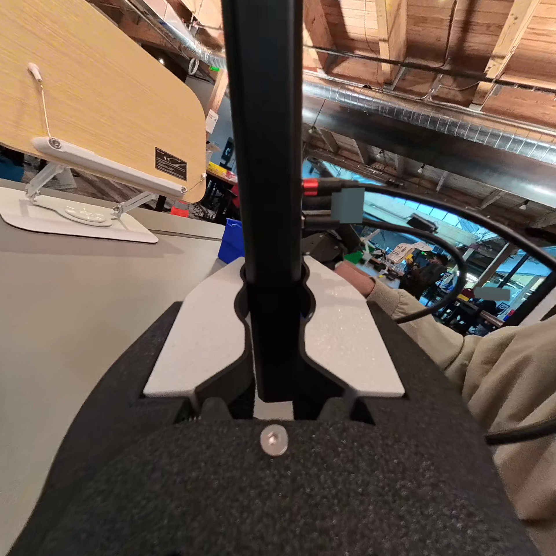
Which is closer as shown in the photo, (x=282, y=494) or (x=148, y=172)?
(x=282, y=494)

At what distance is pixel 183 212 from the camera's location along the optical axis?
1.975 m

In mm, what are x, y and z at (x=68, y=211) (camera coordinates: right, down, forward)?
(-376, -120, 419)

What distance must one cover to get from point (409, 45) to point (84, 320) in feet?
15.818

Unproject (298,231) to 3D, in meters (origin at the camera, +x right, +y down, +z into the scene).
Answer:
(0.008, -0.018, 0.090)

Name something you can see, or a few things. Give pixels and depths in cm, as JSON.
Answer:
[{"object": "red collar", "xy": [309, 183], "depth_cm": 9.7}, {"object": "long black USB hub", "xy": [266, 150], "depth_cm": 7.7}]

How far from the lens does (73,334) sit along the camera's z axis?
0.737ft

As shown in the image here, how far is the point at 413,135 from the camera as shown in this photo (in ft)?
12.215

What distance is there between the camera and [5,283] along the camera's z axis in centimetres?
24.0

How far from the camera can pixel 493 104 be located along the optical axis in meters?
3.112

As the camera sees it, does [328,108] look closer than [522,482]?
No

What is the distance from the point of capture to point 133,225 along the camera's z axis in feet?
1.727

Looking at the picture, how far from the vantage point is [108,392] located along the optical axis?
0.062m

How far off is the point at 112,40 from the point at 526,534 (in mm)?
598

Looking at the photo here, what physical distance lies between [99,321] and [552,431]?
1.512 feet

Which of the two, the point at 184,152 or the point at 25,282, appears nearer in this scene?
the point at 25,282

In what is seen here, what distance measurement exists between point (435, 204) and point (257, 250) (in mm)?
82

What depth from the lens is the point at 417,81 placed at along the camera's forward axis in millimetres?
3443
